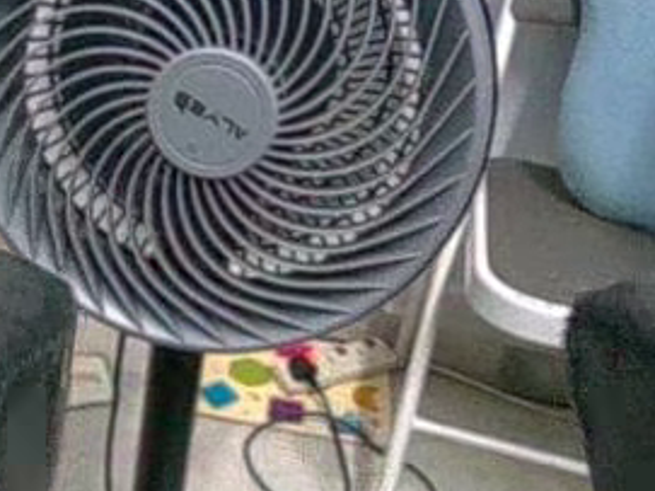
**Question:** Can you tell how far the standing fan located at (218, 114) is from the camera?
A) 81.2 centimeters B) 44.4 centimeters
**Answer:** B)

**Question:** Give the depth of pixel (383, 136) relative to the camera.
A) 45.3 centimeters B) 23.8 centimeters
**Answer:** A)

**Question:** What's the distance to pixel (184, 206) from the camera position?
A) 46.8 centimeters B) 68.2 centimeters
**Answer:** A)

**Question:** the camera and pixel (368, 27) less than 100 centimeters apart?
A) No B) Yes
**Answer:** B)

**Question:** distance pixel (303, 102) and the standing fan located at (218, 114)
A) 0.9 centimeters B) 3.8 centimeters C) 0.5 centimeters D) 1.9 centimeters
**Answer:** B)

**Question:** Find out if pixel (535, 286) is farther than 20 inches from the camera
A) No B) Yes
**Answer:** B)

